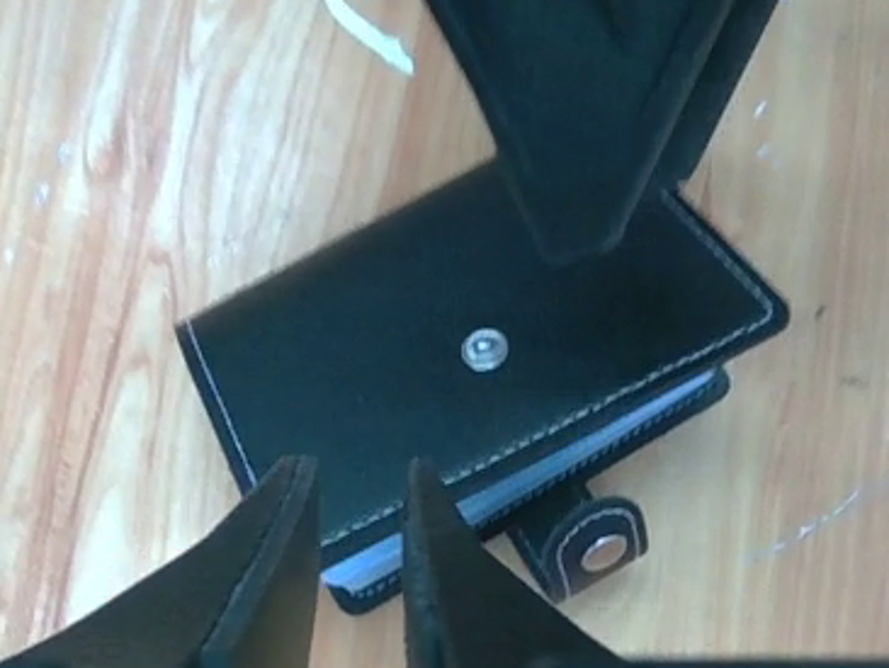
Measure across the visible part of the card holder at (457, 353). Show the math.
Actual span ≈ 8.6 cm
Opposite edges: (410, 201), (603, 572)
Span in pixels = sqrt((603 - 410)^2 + (572 - 201)^2) = 418 px
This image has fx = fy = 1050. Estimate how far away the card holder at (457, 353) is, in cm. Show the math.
Depth = focal length * actual span / span in pixels = 1050 * 8.6 / 418 = 21.6 cm
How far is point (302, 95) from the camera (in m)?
0.251
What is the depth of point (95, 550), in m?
0.234
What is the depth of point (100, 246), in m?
0.244
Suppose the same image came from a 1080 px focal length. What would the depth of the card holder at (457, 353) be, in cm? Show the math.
Depth = focal length * actual span / span in pixels = 1080 * 8.6 / 418 = 22.2 cm
